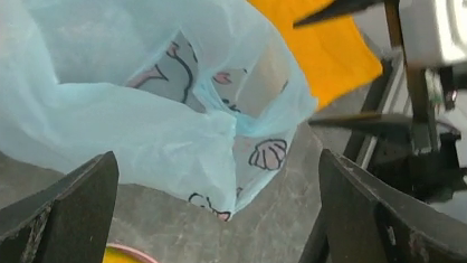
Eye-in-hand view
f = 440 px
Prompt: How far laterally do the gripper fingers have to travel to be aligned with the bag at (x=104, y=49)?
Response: Left 5.2 inches.

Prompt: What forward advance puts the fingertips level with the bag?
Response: 11.3 inches.

